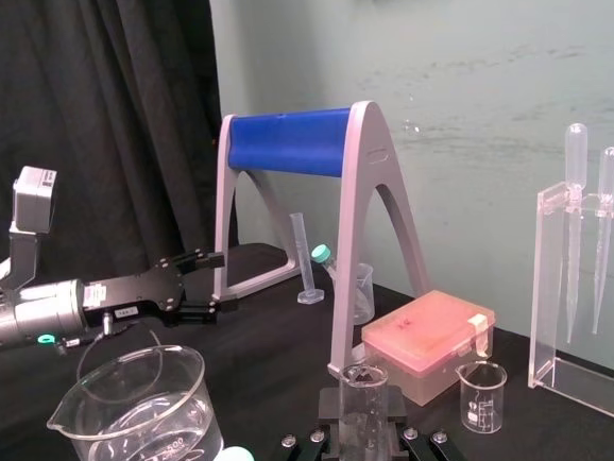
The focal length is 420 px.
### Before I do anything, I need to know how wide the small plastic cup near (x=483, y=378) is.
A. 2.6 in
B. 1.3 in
B

